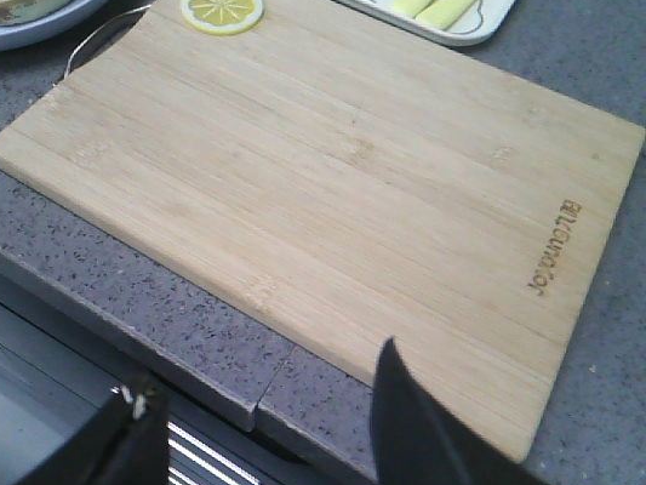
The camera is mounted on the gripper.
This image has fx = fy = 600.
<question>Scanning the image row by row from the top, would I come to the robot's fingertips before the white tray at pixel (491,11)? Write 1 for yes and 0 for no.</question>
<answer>0</answer>
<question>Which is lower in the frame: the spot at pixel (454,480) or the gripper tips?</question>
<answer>the spot at pixel (454,480)</answer>
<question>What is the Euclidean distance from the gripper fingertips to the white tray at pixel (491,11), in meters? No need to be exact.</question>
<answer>approximately 0.43m</answer>
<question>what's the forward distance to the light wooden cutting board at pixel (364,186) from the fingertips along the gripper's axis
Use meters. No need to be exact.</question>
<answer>approximately 0.24m</answer>
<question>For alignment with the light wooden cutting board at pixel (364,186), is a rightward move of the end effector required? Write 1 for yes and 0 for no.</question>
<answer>1</answer>
